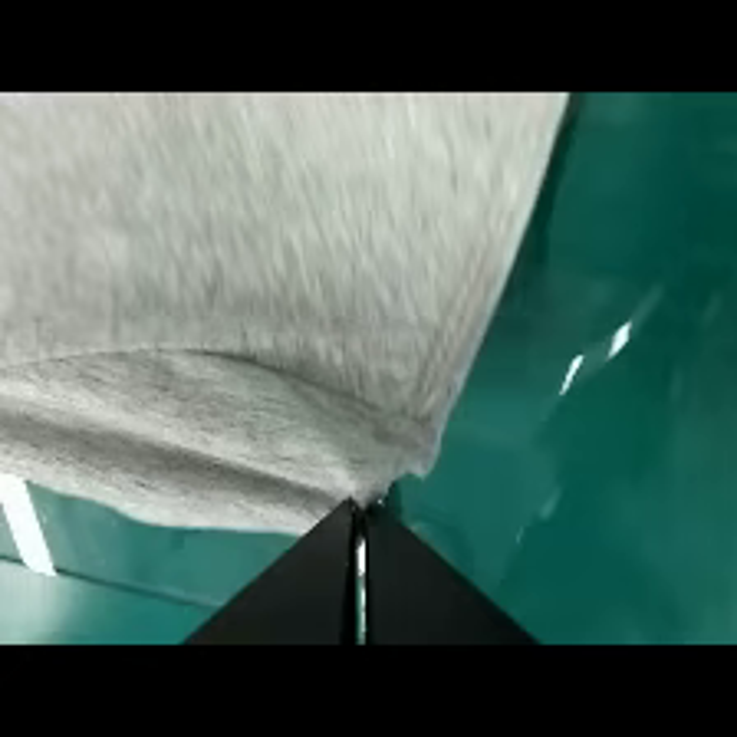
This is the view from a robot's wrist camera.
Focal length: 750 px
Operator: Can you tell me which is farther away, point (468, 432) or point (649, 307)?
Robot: point (468, 432)
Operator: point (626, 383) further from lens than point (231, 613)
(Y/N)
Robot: Y
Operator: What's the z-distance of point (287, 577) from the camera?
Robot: 4.9 in
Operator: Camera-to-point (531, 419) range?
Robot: 9.2 in
